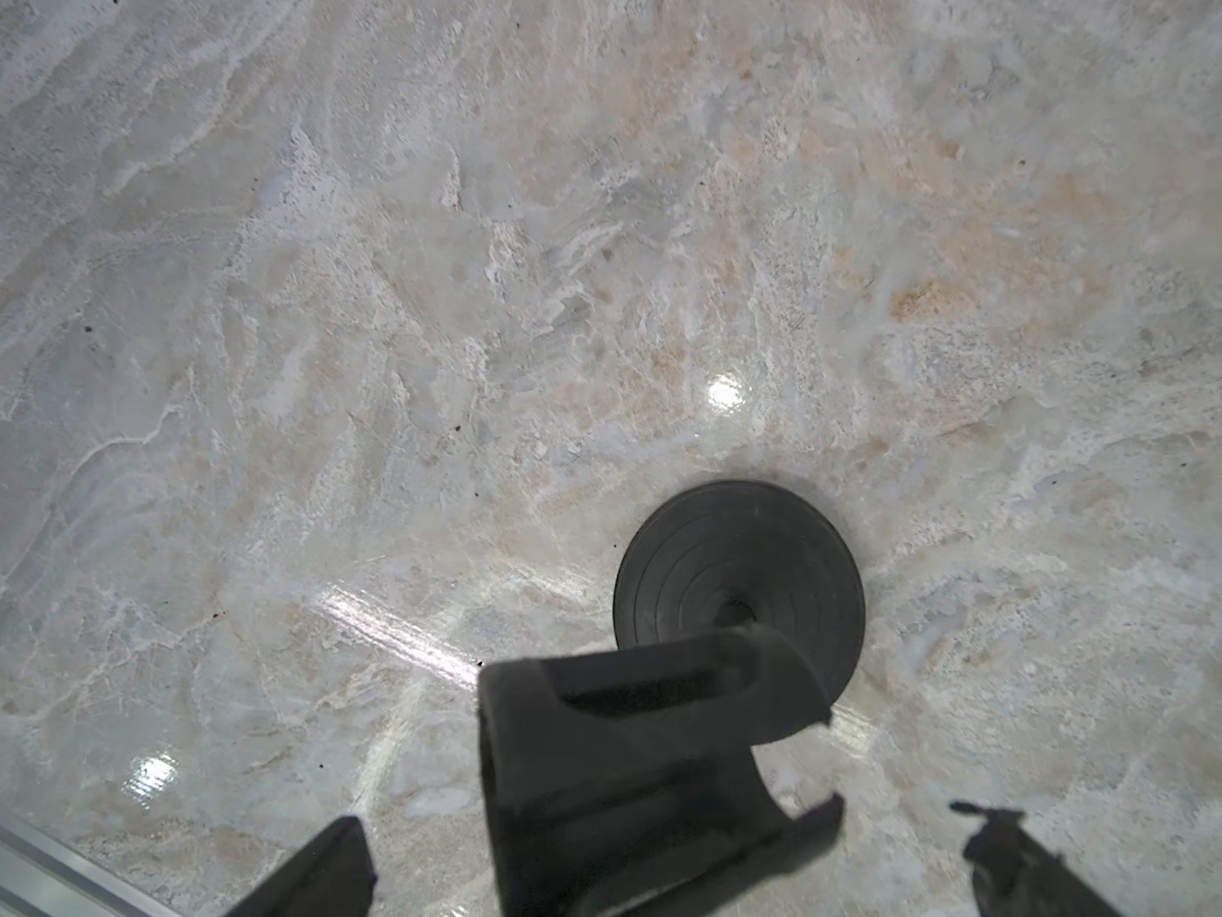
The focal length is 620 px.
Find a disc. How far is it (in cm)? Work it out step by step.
Location: (735, 554)
Opposite edges: (627, 548), (864, 608)
Size in pixels = sqrt((864 - 627)^2 + (608 - 548)^2) = 244 px
Real size: about 10.9 cm
Distance from the camera = focal length * real size / size in pixels = 620 * 10.9 / 244 = 27.7 cm
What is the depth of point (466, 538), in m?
0.302
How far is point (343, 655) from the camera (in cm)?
31.1
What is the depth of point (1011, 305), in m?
0.274
